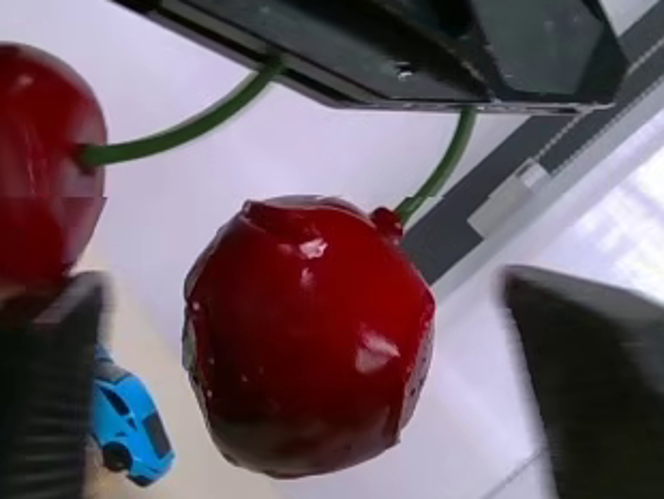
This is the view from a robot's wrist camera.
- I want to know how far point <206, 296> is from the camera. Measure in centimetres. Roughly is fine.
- 10 cm
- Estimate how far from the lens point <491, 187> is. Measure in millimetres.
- 740 mm
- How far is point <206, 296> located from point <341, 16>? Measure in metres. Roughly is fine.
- 0.04 m
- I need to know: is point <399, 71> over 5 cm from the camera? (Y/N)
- Y
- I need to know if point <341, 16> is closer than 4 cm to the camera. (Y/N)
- N
